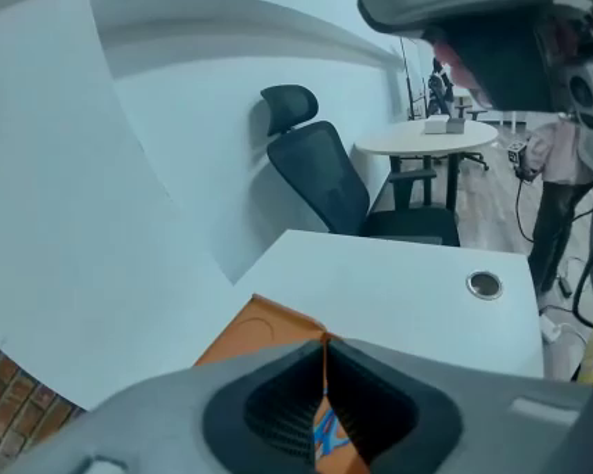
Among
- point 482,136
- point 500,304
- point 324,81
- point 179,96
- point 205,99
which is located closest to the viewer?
point 500,304

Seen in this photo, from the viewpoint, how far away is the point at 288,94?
75.1cm

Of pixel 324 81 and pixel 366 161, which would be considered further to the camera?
pixel 366 161

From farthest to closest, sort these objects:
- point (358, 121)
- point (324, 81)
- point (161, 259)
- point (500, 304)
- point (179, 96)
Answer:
point (358, 121) > point (324, 81) > point (179, 96) > point (161, 259) > point (500, 304)

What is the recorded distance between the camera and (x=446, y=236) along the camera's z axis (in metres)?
0.753

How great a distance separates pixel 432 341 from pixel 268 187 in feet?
2.484

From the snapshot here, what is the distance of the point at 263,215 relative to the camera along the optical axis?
833 millimetres

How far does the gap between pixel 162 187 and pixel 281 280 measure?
0.314 meters

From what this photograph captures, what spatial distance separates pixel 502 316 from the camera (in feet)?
0.675

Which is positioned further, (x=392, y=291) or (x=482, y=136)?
(x=482, y=136)

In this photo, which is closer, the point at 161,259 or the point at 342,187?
the point at 161,259

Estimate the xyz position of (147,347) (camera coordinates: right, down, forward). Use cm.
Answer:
(-30.7, 21.8, 35.6)

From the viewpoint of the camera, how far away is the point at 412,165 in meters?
2.182

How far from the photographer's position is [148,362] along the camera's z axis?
0.356m

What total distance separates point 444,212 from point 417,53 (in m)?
3.509

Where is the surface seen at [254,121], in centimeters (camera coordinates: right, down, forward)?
(-16.8, -43.6, 73.6)

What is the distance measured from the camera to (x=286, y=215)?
3.073 feet

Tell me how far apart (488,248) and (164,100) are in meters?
1.677

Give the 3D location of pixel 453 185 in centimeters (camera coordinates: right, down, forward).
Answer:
(93.5, -32.2, 102.1)

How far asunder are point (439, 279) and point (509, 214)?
4.917 feet

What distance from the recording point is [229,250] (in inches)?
28.27

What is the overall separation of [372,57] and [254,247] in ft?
7.451

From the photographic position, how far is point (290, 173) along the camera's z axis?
0.717 metres
